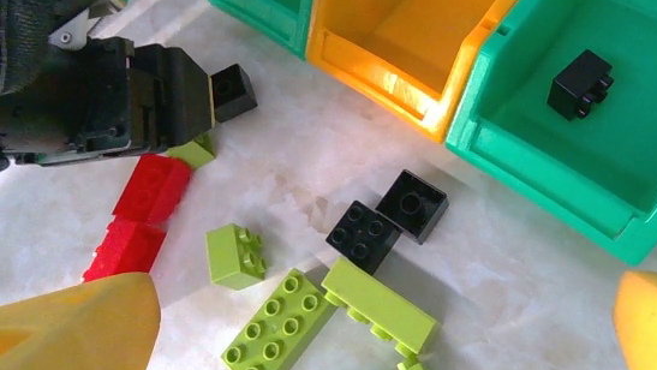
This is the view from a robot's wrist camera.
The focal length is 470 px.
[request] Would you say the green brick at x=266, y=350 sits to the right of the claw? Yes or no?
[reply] No.
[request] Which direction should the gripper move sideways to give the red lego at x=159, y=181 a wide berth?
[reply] right
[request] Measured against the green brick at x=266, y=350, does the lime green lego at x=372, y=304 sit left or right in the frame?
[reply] right
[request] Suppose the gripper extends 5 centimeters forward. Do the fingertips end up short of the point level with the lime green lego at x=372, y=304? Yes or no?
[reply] Yes.
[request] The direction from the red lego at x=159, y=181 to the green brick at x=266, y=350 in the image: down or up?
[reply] down
